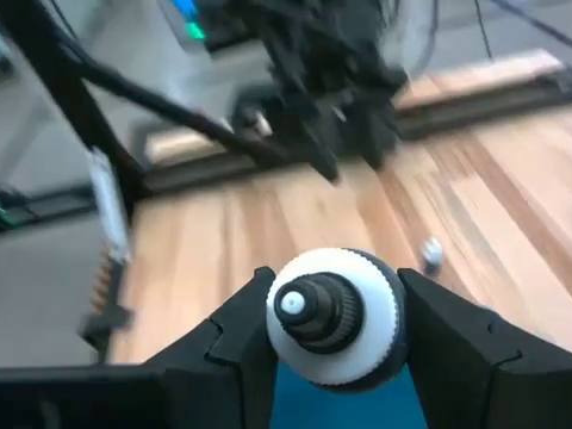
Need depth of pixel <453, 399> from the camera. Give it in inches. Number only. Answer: 2.8
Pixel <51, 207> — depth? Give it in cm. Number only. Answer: 63.0
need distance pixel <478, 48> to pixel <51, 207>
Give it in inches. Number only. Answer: 102.2
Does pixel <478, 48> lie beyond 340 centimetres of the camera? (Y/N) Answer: N
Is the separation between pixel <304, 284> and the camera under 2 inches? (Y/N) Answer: N
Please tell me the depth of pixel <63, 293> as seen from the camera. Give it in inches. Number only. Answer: 65.5
